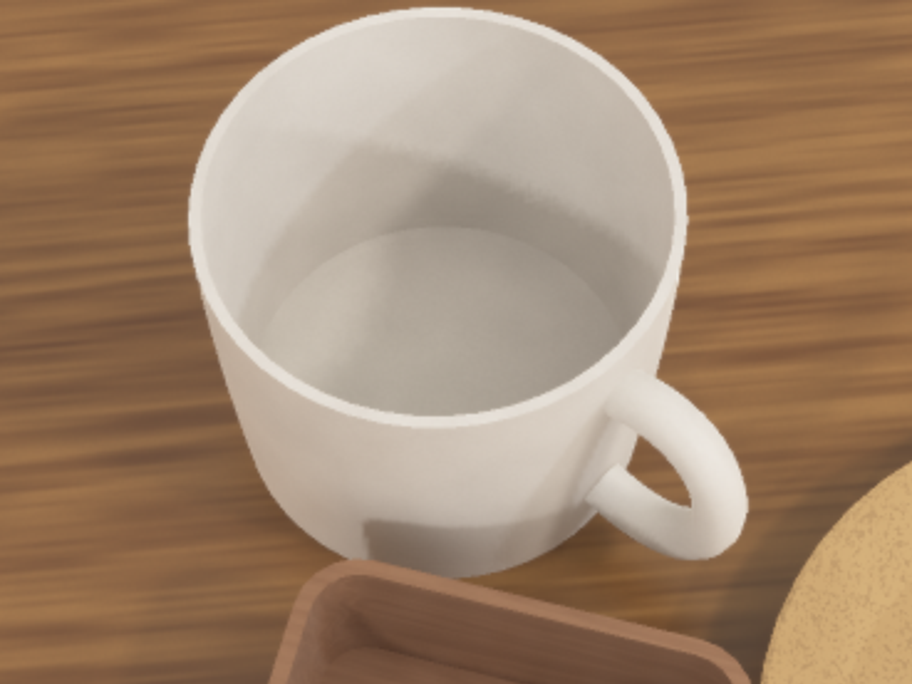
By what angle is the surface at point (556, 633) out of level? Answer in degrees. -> 89
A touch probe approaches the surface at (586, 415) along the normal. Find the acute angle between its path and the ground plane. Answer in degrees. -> 1
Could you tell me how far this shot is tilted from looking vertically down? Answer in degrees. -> 30
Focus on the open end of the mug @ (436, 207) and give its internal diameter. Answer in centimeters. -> 9
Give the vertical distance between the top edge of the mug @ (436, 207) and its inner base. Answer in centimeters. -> 7
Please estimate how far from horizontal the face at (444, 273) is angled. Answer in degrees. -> 0
